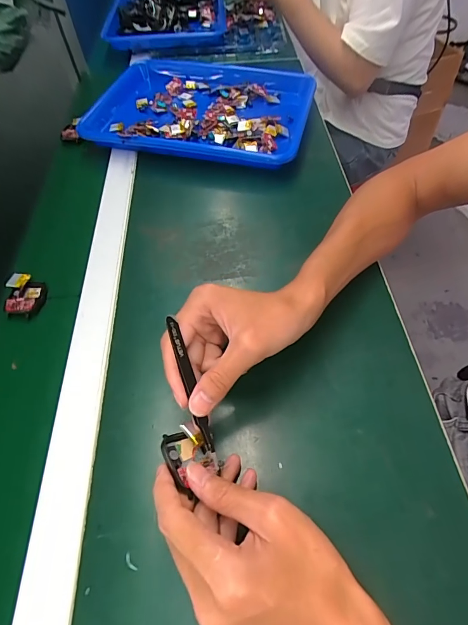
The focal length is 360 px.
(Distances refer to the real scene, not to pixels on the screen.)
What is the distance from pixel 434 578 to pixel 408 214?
0.323m

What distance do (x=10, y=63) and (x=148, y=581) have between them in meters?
1.407

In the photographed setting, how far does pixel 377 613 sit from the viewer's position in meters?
0.207

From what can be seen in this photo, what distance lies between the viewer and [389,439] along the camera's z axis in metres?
0.303

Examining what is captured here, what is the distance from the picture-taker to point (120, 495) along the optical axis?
28.8cm

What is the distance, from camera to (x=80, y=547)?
0.889 ft

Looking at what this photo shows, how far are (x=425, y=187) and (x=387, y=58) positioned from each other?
18.30 inches

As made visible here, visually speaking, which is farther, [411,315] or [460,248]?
[460,248]

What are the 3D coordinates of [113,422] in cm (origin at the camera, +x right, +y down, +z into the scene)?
(-10.8, 9.8, 32.3)

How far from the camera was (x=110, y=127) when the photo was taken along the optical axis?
0.577 meters

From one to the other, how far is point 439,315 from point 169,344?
1.156 meters

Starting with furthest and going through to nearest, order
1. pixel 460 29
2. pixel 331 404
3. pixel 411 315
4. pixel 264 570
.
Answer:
1. pixel 460 29
2. pixel 411 315
3. pixel 331 404
4. pixel 264 570

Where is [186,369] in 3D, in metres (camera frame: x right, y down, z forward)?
(-0.036, 0.044, 0.273)

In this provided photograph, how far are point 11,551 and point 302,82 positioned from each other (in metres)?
0.865

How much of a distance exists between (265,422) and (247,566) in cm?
13.3

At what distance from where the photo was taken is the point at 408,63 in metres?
0.748

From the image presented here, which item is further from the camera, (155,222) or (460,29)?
(460,29)

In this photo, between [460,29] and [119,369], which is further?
[460,29]

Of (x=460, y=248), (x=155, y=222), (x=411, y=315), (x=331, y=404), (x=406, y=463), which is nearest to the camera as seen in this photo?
(x=406, y=463)

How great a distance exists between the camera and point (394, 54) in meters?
0.714

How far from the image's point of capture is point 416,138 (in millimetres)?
1368

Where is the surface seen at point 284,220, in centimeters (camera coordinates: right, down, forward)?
(6.5, -11.9, 46.3)

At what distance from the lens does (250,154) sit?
48.5cm
